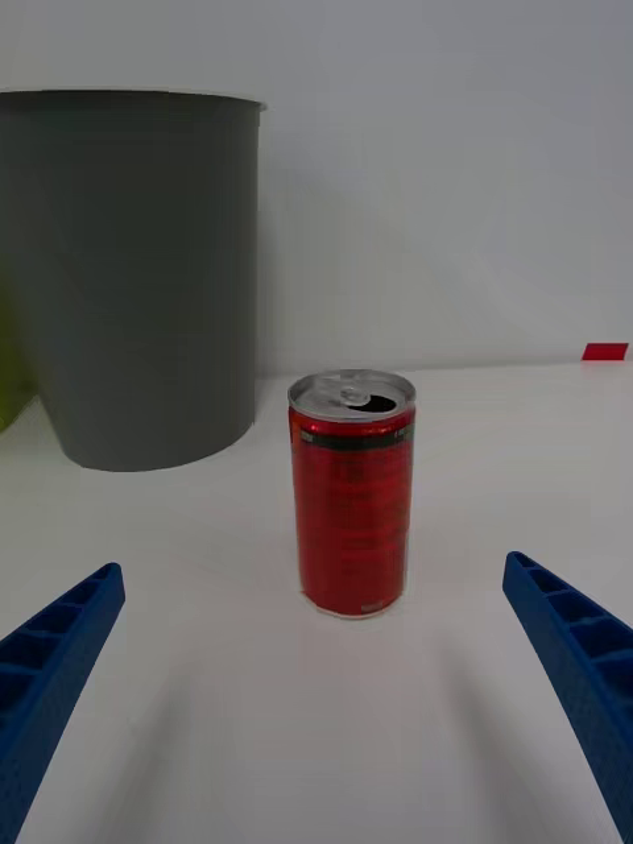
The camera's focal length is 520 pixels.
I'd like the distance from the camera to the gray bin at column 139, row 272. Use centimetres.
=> Roughly 29.8 centimetres from the viewpoint.
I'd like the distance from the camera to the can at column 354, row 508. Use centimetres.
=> Roughly 20.4 centimetres from the viewpoint.
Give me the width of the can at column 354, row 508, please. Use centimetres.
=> Something like 4.8 centimetres.
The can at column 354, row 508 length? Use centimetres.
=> 11.0 centimetres or so.
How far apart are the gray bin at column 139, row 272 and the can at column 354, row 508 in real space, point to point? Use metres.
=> Roughly 0.192 metres in a straight line.
